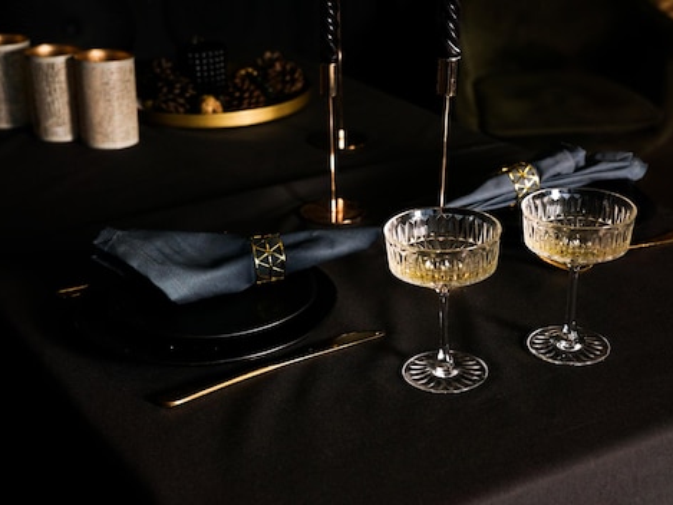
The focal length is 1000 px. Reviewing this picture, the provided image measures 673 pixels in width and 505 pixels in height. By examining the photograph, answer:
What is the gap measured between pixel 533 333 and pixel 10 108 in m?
0.98

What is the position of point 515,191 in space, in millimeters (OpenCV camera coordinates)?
(197, -67, 1093)

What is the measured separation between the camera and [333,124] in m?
1.17

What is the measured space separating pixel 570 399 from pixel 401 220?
206mm

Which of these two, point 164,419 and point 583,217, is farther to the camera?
point 583,217

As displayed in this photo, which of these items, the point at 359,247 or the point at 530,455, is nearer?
the point at 530,455

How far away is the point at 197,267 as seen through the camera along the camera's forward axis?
0.92 meters

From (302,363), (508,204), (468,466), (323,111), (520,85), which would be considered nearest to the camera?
(468,466)

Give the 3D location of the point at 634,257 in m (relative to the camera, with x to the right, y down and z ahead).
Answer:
(0.31, 0.01, 1.04)

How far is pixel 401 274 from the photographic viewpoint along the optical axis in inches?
32.1

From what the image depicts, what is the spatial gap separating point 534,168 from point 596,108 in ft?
4.56

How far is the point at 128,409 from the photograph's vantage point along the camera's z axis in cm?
79

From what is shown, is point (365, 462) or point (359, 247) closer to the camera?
point (365, 462)

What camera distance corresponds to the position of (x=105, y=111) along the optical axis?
4.65ft

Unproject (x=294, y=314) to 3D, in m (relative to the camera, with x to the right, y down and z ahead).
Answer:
(-0.04, 0.06, 0.90)

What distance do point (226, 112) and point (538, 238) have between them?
0.77 metres

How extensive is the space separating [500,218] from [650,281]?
176 mm

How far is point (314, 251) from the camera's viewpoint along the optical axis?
0.97m

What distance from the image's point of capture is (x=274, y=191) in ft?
4.15

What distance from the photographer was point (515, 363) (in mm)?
848

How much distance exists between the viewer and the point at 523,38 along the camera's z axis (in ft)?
8.84

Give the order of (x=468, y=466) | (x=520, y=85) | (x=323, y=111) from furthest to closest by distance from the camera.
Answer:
(x=520, y=85), (x=323, y=111), (x=468, y=466)
